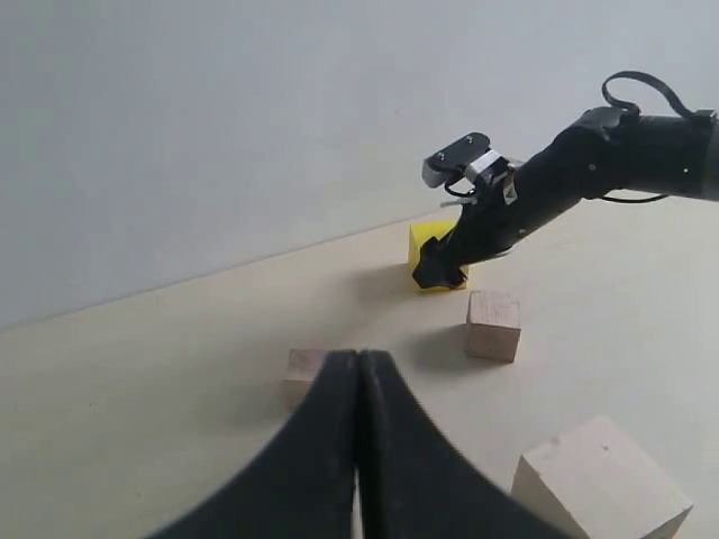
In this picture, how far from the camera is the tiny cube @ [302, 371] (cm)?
Close to 51.1 centimeters.
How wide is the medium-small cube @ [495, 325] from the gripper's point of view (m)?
roughly 0.051 meters
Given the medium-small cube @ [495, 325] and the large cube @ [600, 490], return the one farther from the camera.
The farther one is the medium-small cube.
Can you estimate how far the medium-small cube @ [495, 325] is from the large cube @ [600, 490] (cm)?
approx 19.2 centimeters
